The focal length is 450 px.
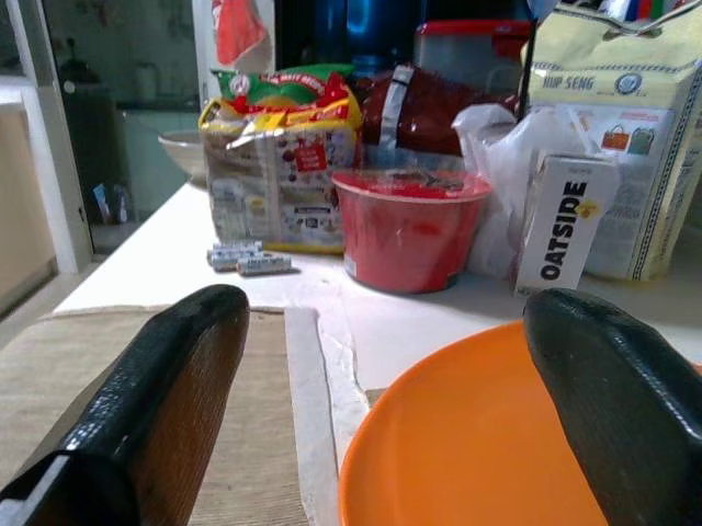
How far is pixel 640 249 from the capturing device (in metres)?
0.369

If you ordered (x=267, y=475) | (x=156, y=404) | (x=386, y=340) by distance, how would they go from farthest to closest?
(x=386, y=340), (x=267, y=475), (x=156, y=404)

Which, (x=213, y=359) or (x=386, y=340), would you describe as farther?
(x=386, y=340)

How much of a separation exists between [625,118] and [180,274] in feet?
1.266

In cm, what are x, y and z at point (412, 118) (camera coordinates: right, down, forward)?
(5.6, -13.9, 42.9)

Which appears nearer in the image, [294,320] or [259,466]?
[259,466]

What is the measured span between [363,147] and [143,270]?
234mm

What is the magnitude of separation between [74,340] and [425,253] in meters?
0.248

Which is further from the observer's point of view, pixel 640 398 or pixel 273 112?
pixel 273 112

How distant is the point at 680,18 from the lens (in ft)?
1.166

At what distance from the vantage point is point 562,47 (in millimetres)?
399

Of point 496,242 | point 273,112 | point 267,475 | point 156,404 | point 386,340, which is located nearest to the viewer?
point 156,404

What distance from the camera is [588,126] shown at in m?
0.373

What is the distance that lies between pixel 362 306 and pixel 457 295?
3.19 inches

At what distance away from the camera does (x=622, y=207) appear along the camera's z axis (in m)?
0.365

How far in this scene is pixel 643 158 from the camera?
0.346 meters

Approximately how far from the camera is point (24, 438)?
203 millimetres

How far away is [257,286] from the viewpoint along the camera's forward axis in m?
0.366

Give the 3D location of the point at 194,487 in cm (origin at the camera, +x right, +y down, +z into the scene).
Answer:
(-2.7, 3.8, 7.4)

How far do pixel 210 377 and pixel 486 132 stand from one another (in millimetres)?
332

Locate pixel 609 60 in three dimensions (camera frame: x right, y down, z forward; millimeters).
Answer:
(209, -166, 363)

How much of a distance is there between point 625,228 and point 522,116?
5.37 inches

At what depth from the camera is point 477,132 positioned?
14.16 inches
